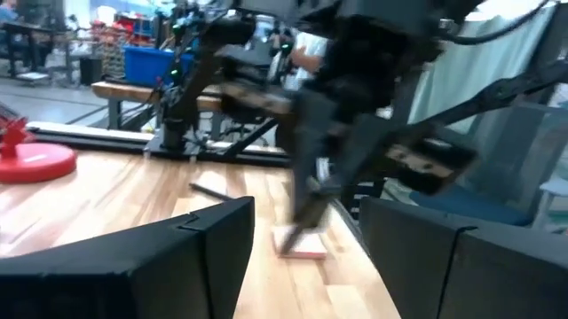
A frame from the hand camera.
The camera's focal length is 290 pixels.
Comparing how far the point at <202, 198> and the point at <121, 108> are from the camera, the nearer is the point at <202, 198>.
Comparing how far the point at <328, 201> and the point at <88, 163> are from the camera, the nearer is the point at <328, 201>.
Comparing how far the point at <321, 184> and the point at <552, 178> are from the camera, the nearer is the point at <321, 184>.
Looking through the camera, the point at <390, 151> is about 7.1 in away.
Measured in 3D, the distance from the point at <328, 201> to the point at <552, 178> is 77.1 in.
